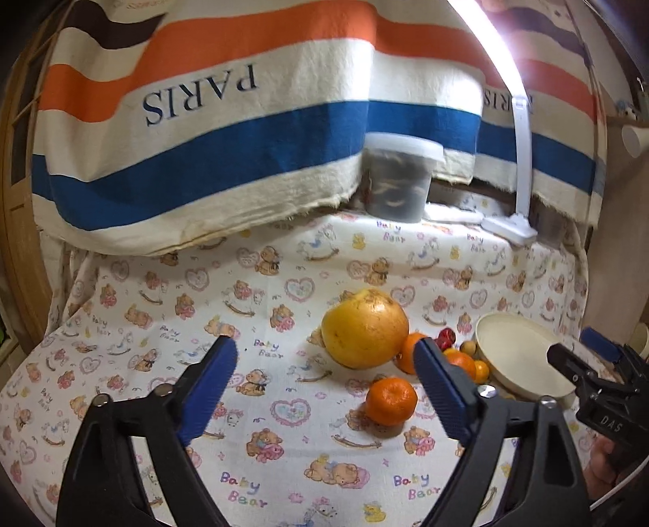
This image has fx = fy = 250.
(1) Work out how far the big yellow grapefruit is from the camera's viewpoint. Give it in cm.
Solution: 22.1
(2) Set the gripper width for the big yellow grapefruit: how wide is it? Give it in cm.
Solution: 8.5
